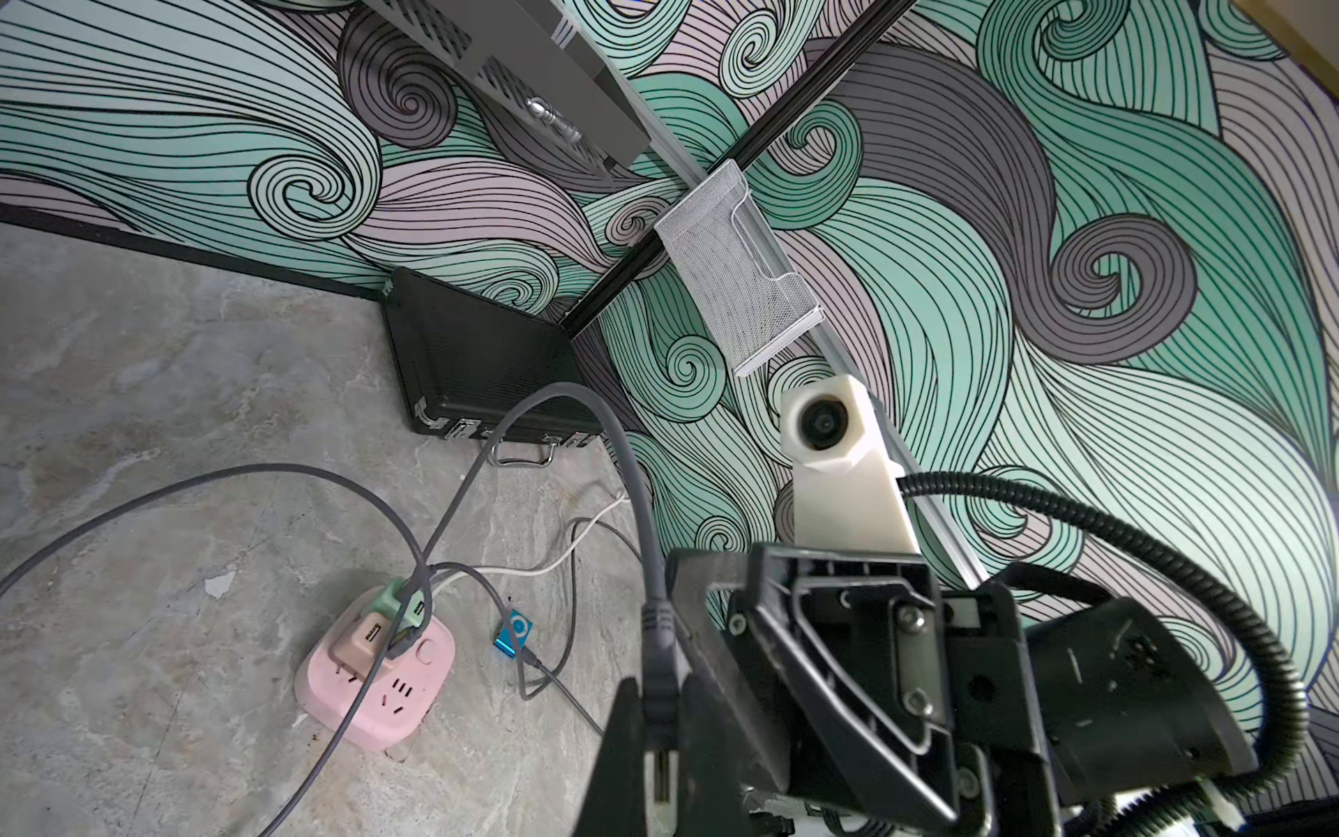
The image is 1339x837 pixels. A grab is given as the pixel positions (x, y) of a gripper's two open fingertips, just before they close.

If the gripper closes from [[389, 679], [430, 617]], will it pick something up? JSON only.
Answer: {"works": true}

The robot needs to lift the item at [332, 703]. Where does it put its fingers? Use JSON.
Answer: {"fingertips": [[381, 562], [435, 608]]}

